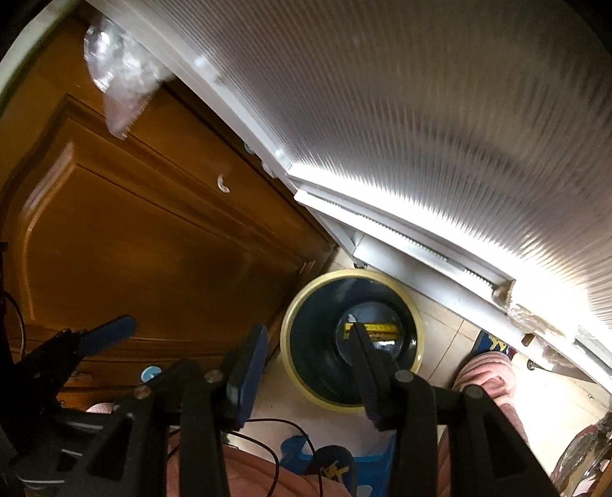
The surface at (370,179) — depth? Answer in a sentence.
The camera is 186mm from the surface at (370,179).
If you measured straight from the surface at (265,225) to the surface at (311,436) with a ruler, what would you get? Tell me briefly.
Estimated: 587mm.
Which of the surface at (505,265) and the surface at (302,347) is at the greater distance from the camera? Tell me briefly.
Probably the surface at (302,347).
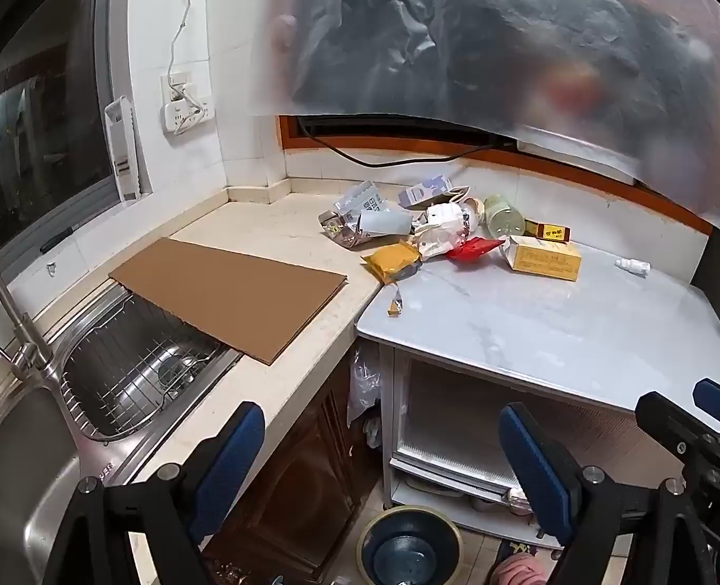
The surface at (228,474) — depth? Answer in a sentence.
The camera is 78mm from the surface at (228,474).
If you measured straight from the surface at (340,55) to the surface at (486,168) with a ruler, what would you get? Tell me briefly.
Estimated: 358mm.
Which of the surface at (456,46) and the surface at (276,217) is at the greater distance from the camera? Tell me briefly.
Probably the surface at (276,217).
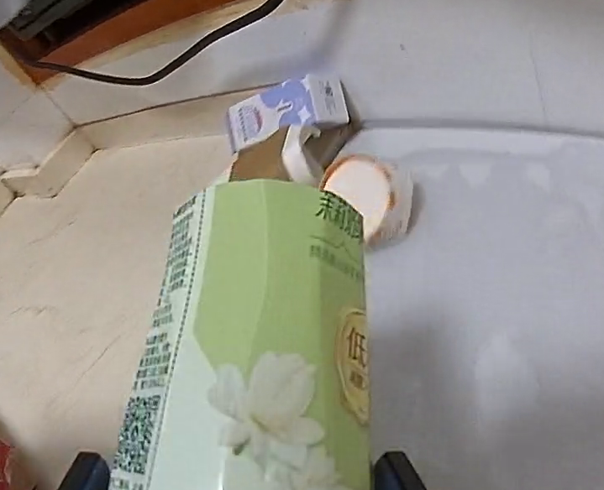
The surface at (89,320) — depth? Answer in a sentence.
The camera is 366mm from the surface at (89,320).
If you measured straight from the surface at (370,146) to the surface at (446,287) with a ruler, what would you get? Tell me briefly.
Estimated: 140mm.
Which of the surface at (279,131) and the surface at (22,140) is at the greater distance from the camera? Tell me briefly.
Probably the surface at (22,140).
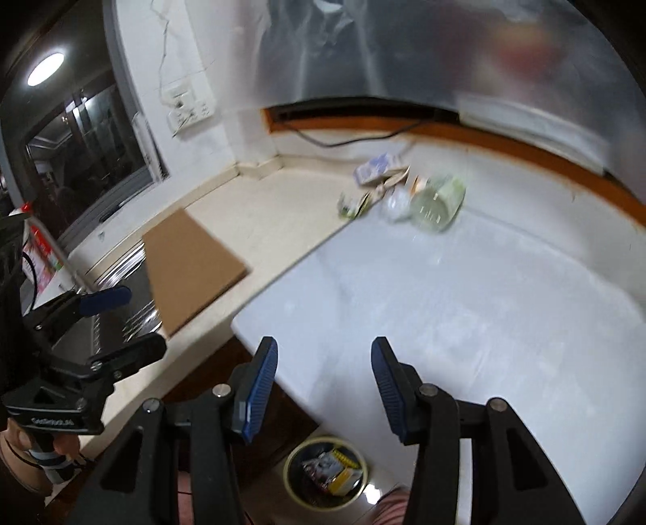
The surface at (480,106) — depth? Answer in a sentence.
The camera is 216mm from the surface at (480,106).
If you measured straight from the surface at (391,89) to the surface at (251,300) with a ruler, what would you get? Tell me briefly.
Estimated: 387mm.
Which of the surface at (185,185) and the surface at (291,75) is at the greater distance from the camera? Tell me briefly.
Probably the surface at (185,185).
